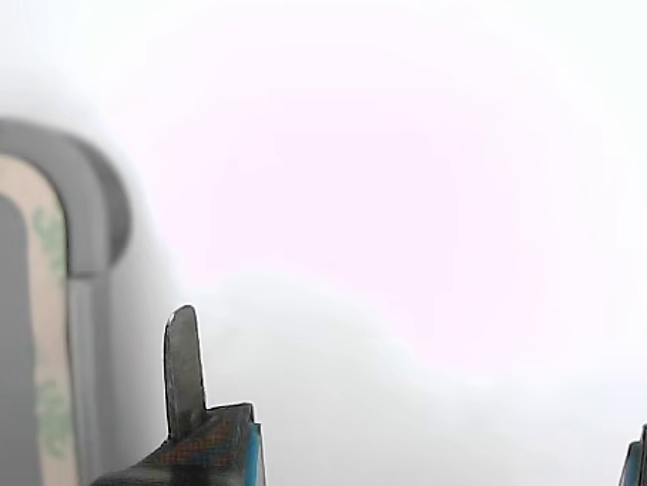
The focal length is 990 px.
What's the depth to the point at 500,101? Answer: 12.6 inches
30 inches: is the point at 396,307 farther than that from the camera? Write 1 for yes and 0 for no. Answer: 0
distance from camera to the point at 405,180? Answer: 12.6 inches
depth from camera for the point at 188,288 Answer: 12.5 inches
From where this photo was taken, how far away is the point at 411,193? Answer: 12.6 inches
